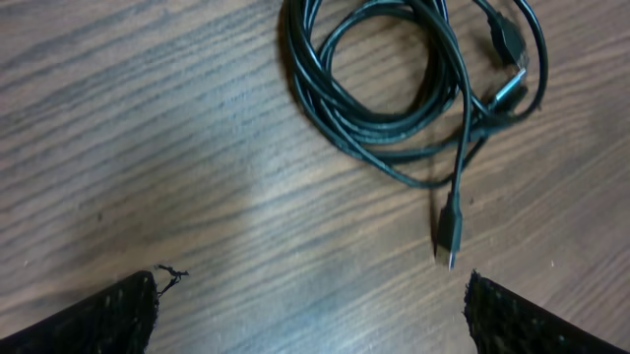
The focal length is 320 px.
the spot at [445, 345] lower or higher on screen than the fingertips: Lower
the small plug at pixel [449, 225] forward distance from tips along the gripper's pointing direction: 3.6 inches
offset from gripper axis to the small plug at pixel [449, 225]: Right 3.2 inches and down 1.6 inches
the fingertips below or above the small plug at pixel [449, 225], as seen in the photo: Below
